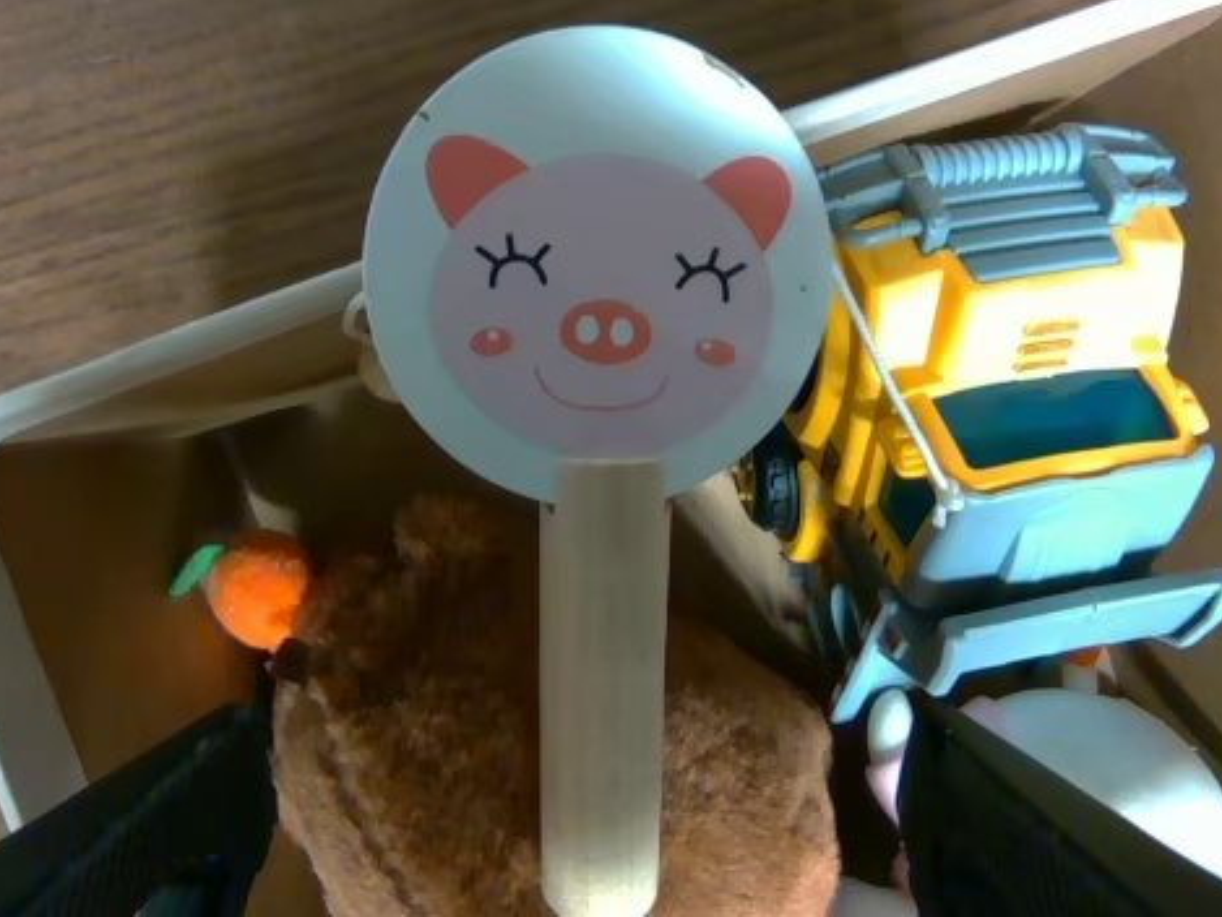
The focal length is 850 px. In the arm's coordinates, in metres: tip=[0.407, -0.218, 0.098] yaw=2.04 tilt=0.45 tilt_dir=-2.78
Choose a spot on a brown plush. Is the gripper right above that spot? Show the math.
Brown plush: pixel (407, 704)
Going straight down, the gripper lands at: (566, 743)
Offset right in the picture: about -0.023 m
Offset up in the picture: about -0.005 m (measured in the arm's xy plane; from this camera angle, the point appears above the landing spot)
Picture right, in the arm's axes = (cos(yaw), sin(yaw)) = (cos(2.04), sin(2.04)) = (-0.452, 0.892)
Picture up, in the arm's axes = (-sin(yaw), cos(yaw)) = (-0.892, -0.452)
Move = offset right * picture right + offset up * picture up = -0.023 * (-0.452, 0.892) + (-0.005) * (-0.892, -0.452) = (0.015, -0.018) m
Target = tip + move = (0.407, -0.218) + (0.015, -0.018) = (0.422, -0.236) m
Length of the move = sqrt(0.015^2 + (-0.018)^2) = 0.023 m
Lined up (within 0.02 m)? 0.023 >= 0.02, so no
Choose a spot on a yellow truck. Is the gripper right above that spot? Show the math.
Yellow truck: pixel (980, 465)
Going straight down, the gripper lands at: (566, 743)
Offset right in the picture: about 0.058 m
Offset up in the picture: about 0.032 m
Picture right, in the arm's axes = (cos(yaw), sin(yaw)) = (cos(2.04), sin(2.04)) = (-0.452, 0.892)
Picture up, in the arm's axes = (-sin(yaw), cos(yaw)) = (-0.892, -0.452)
Move = offset right * picture right + offset up * picture up = 0.058 * (-0.452, 0.892) + 0.032 * (-0.892, -0.452) = (-0.055, 0.037) m
Target = tip + move = (0.407, -0.218) + (-0.055, 0.037) = (0.352, -0.181) m
Length of the move = sqrt((-0.055)^2 + 0.037^2) = 0.066 m
Lined up (within 0.02 m)? 0.066 >= 0.02, so no
